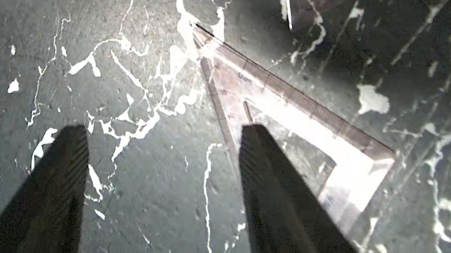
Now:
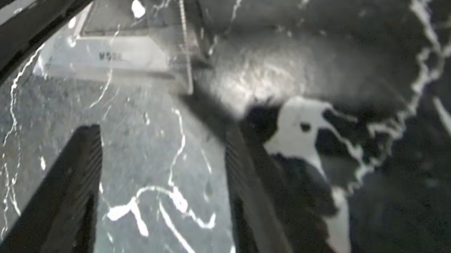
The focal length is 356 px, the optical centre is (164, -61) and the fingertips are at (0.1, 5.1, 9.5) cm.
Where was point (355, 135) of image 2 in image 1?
out of view
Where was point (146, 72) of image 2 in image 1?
out of view
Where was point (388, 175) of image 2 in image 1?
out of view
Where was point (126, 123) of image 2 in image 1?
[90, 0]
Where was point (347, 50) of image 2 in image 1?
out of view
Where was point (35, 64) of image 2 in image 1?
out of view
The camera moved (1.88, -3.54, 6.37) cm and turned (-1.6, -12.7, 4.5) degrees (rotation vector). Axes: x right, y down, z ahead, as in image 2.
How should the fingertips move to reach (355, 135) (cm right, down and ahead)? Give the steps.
Same point in image 1: out of view, so can't triangulate
Estimated depth ~ 8.2 cm
Right of the camera ~ 4.4 cm
Down from the camera ~ 4.2 cm
Offset = (right, down, depth) - fingertips = (4.4, 4.2, 8.2) - (0.1, 5.1, 9.5) = (4.3, -0.9, -1.3) cm
Between the fingers? maybe
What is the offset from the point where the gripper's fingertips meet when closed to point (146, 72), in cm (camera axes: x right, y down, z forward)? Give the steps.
Same point in image 1: out of view, so can't triangulate
Estimated depth ~ 11.9 cm
Right of the camera ~ -0.6 cm
Down from the camera ~ 4.1 cm
Offset = (right, down, depth) - fingertips = (-0.6, 4.1, 11.9) - (0.1, 5.1, 9.5) = (-0.7, -1.0, 2.4) cm
Between the fingers? no
